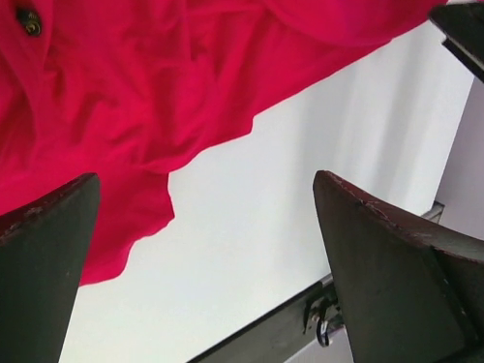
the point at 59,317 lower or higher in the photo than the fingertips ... lower
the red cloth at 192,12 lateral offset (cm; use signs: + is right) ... -0.9
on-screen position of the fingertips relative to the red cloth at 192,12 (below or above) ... below
